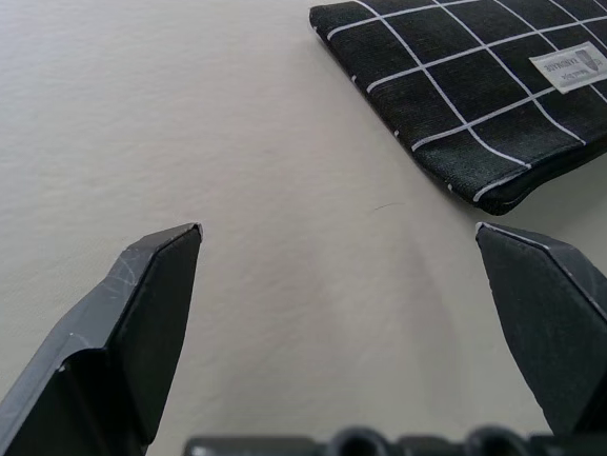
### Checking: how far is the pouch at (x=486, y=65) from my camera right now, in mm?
about 195 millimeters

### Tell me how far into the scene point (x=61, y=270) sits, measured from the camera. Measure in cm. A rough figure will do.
about 12 centimeters

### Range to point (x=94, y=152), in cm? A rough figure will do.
about 14 centimeters

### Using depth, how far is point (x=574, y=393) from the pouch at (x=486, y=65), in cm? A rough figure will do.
about 17 centimeters

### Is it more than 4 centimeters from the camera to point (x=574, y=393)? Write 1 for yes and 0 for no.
1

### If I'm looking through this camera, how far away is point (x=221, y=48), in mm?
about 180 millimeters

